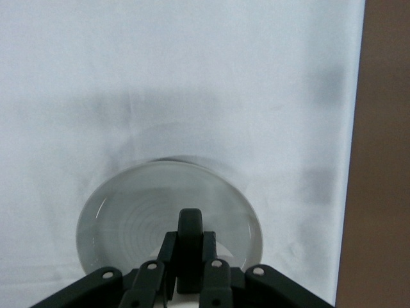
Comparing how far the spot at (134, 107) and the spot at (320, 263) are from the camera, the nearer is the spot at (134, 107).
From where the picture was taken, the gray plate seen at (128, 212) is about 24.1 cm away.
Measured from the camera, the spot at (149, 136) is 22.7 cm away.
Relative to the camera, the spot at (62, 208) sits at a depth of 24.9 cm.
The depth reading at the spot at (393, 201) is 24.3 cm.
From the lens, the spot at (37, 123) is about 22.5 cm away.
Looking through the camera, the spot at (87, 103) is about 22.0 cm away.
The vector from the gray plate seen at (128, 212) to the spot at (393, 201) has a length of 26.1 cm.
